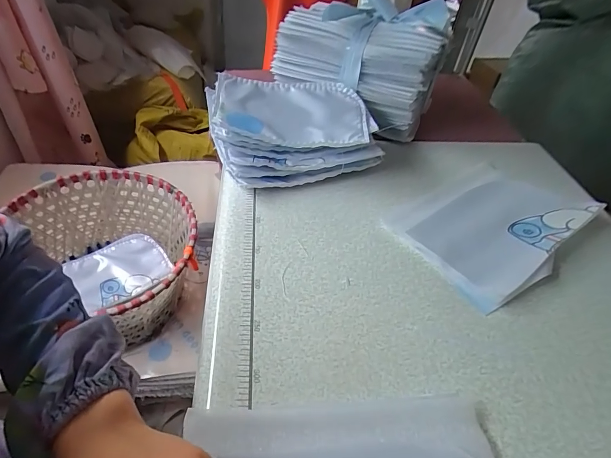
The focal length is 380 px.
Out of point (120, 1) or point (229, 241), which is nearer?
point (229, 241)

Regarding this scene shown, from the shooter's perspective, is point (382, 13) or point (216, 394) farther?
point (382, 13)

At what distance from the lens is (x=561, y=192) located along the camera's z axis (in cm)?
53.4

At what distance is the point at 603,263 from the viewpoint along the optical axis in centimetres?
48.0

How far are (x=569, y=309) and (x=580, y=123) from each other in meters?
1.619

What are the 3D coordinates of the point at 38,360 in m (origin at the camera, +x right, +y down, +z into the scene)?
(-0.199, 0.098, 0.262)

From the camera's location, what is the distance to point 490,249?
1.514 feet

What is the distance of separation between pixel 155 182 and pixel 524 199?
2.413 feet

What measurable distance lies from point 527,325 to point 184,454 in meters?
0.340

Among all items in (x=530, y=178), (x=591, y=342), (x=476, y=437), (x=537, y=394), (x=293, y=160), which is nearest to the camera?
(x=476, y=437)

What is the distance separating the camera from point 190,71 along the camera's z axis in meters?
1.640

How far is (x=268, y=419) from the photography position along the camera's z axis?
29.5 centimetres

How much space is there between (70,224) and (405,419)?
894 millimetres

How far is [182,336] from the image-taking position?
0.818m

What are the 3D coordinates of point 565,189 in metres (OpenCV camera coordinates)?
(0.339, -0.052, 0.539)

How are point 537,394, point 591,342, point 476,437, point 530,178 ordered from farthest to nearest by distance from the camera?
1. point 530,178
2. point 591,342
3. point 537,394
4. point 476,437

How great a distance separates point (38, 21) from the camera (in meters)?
1.061

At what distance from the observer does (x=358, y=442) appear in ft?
0.964

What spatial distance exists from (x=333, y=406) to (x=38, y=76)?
4.434 ft

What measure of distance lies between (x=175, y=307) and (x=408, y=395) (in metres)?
0.655

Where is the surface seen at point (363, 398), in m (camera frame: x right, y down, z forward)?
(0.047, 0.142, 0.323)

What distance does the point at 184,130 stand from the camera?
1.540 meters

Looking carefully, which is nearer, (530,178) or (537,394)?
(537,394)
